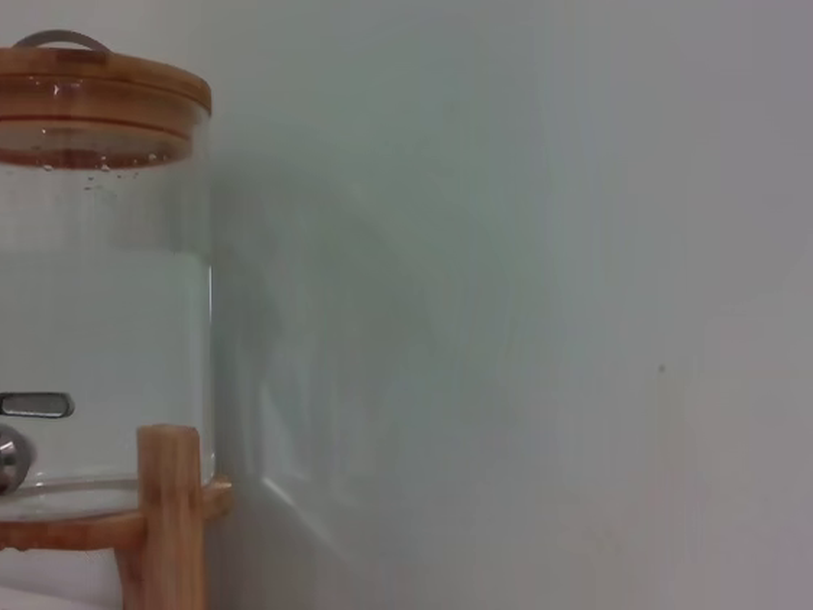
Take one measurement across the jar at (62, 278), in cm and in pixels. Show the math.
Real span ≈ 21.7 cm
Edge pixels: (61, 48), (65, 516)
Apparent span = √((65 - 61)² + (516 - 48)²) = 468 px
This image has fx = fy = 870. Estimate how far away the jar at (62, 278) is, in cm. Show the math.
Distance from the camera = focal length × real span / apparent span = 870 × 21.7 / 468 = 40.3 cm
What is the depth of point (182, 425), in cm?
43.1
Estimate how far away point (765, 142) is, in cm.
41.4
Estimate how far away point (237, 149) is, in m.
0.565
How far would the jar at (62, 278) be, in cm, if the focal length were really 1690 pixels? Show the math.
Distance from the camera = focal length × real span / apparent span = 1690 × 21.7 / 468 = 78.4 cm
